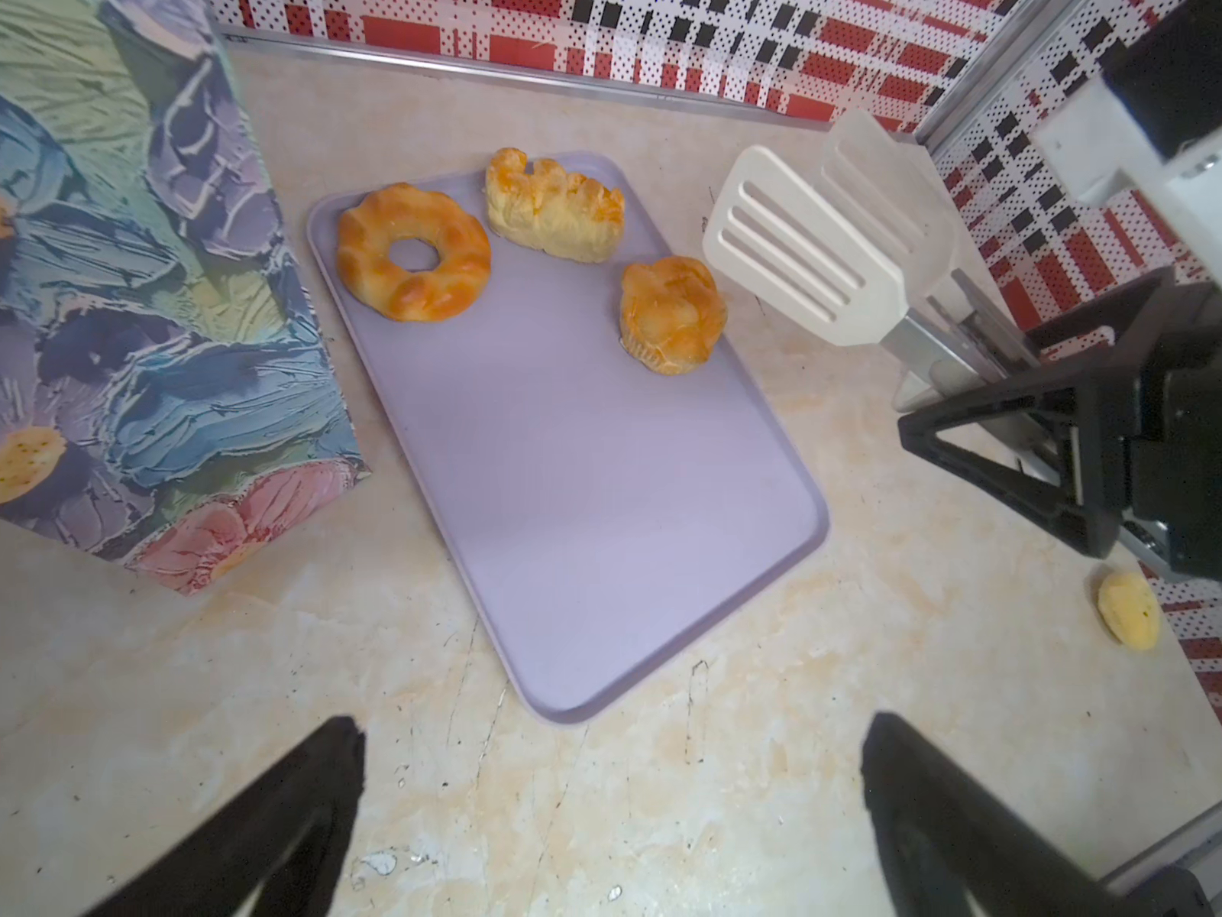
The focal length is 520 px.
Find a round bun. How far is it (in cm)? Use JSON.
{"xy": [673, 314], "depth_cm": 37.7}
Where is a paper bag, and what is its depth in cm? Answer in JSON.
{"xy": [66, 277], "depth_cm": 13.3}
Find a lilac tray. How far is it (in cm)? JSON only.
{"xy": [581, 492], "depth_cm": 35.9}
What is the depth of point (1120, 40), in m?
0.54
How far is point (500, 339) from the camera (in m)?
0.38
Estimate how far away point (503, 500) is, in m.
0.34
